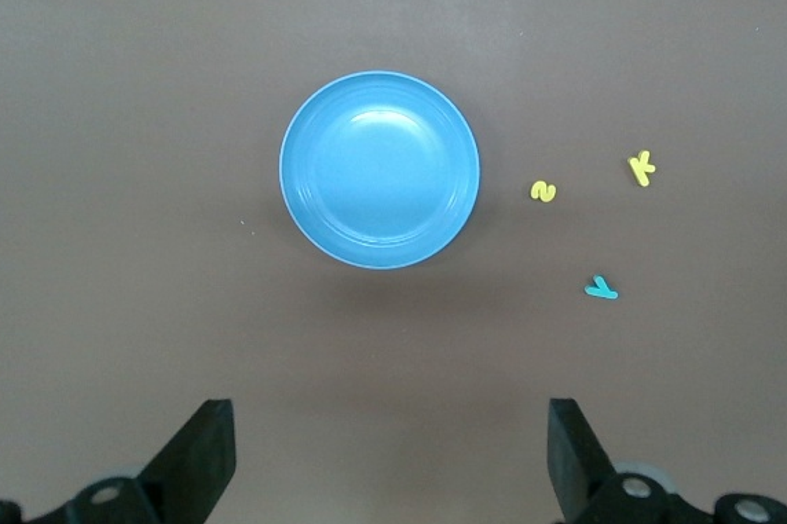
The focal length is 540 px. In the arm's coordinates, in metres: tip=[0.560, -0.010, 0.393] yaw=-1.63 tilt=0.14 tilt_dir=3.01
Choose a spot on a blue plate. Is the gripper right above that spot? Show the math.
Blue plate: at (381, 171)
Going straight down, the gripper lands at: (419, 182)
Error right in the picture ≈ -0.039 m
Error up in the picture ≈ 0.013 m
Picture right, in the arm's axes = (cos(yaw), sin(yaw)) = (cos(-1.63), sin(-1.63)) = (-0.059, -0.998)
Picture up, in the arm's axes = (-sin(yaw), cos(yaw)) = (0.998, -0.059)
Move = error right × picture right + error up × picture up = -0.039 × (-0.059, -0.998) + 0.013 × (0.998, -0.059) = (0.015, 0.038) m
Target = tip + move = (0.560, -0.010) + (0.015, 0.038) = (0.575, 0.028) m
Distance to move = √(0.015² + 0.038²) = 0.041 m
Lined up (within 0.02 m)? 0.041 ≥ 0.02, so no
